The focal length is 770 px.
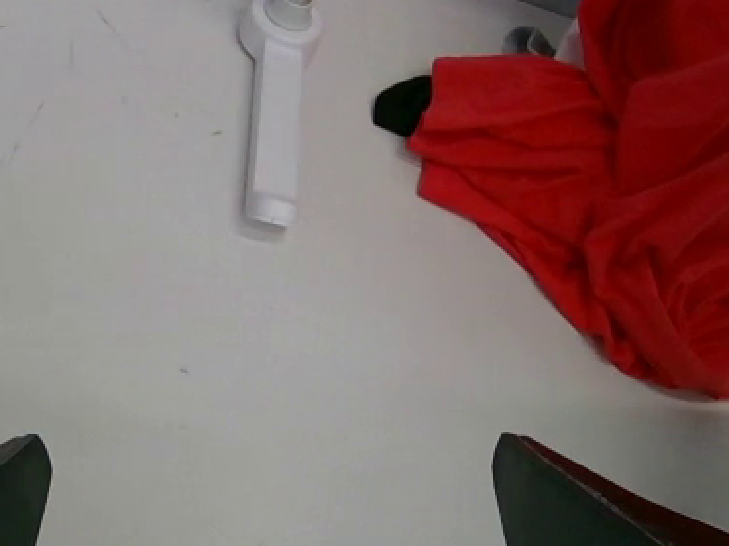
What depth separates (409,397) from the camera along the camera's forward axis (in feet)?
1.549

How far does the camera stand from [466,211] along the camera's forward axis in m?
0.570

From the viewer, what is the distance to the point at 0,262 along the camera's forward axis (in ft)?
1.385

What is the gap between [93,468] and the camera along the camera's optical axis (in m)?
0.378

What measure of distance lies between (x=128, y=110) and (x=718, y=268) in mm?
415

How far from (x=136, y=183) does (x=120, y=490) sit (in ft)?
0.660

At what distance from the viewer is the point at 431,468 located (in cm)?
45.1

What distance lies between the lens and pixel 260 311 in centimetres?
46.7

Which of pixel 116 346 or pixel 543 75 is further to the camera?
pixel 543 75

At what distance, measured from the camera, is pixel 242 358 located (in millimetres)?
445

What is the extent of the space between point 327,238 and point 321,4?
234mm

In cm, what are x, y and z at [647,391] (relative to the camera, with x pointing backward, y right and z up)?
(-54.4, 19.2, -8.2)

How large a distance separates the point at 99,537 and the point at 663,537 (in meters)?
0.330

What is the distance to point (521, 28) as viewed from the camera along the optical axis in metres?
0.705

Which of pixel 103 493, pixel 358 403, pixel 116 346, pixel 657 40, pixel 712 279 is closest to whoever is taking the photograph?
pixel 103 493

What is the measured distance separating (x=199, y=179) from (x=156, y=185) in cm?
2.9

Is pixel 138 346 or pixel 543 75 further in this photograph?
pixel 543 75

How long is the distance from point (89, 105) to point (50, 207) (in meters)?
0.089

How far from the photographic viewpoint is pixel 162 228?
47.4 cm

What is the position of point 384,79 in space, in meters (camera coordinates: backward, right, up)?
(-0.624, 0.013, 0.149)

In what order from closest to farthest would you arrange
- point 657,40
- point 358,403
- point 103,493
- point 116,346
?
point 103,493
point 116,346
point 358,403
point 657,40

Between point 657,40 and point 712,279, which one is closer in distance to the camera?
point 712,279

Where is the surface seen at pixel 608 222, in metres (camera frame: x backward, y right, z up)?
(-0.533, 0.158, 0.031)
